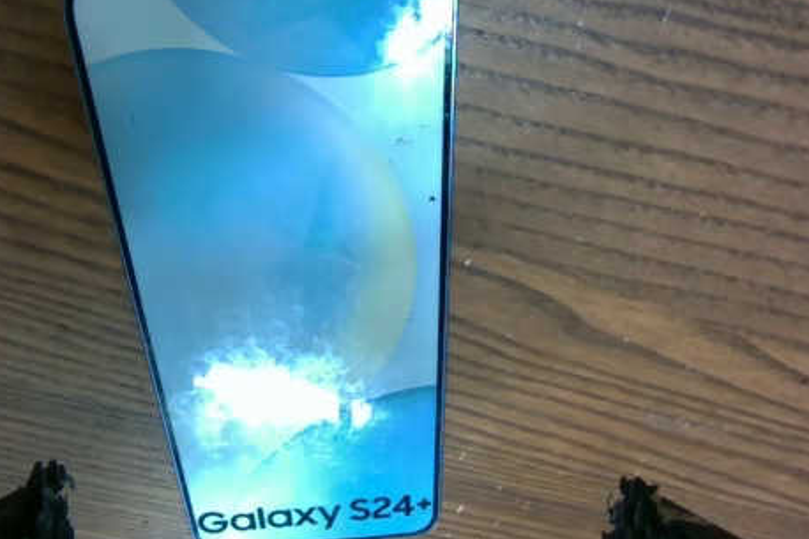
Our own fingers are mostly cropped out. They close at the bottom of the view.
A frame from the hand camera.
Fingers up or down in cam image for the phone located at [269, 96] = Up.
end effector lateral offset to the phone located at [269, 96] = 0.015 meters left.
